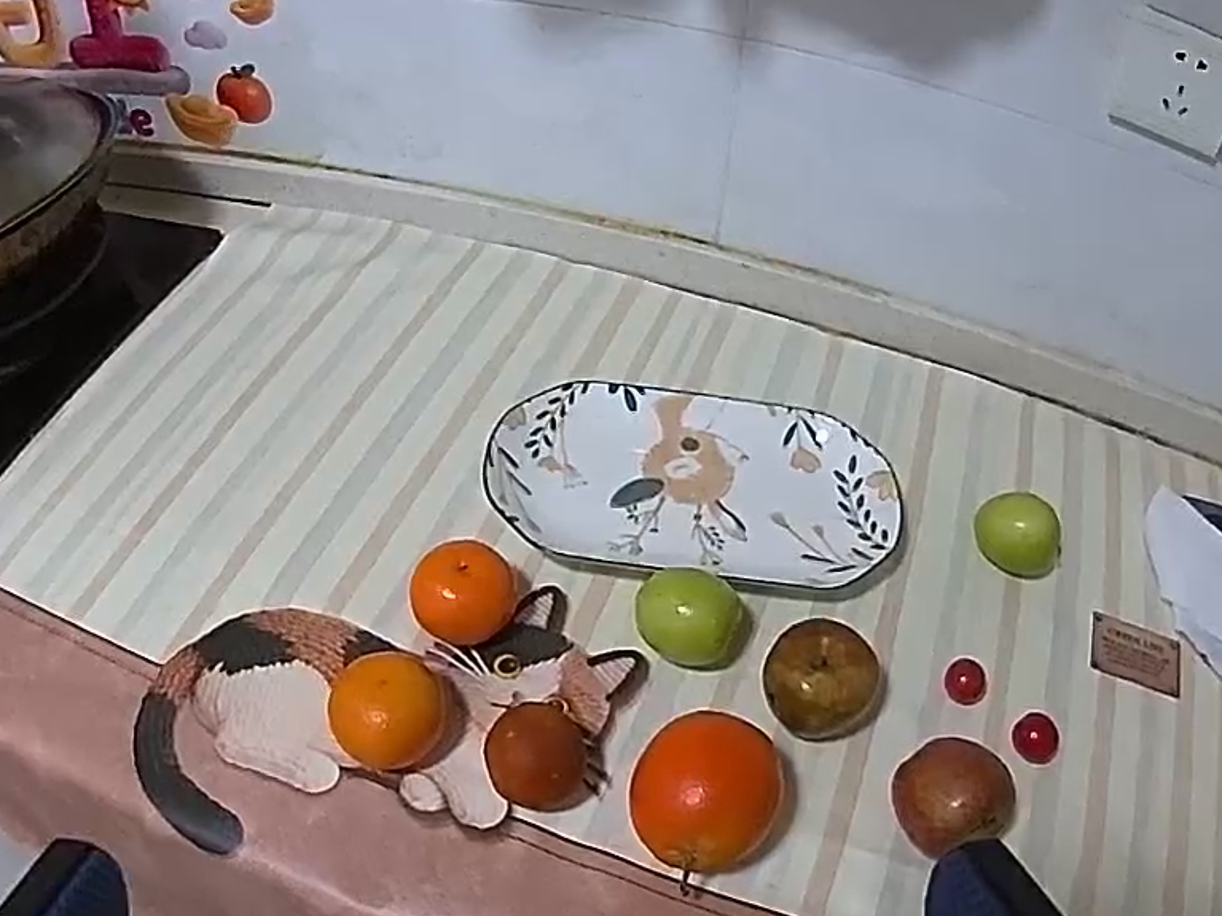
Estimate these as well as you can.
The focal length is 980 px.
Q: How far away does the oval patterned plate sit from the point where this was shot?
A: 64.8 cm
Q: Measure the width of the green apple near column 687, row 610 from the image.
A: 6.2 cm
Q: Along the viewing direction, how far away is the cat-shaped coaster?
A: 56.8 cm
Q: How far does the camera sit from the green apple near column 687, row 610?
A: 54.0 cm
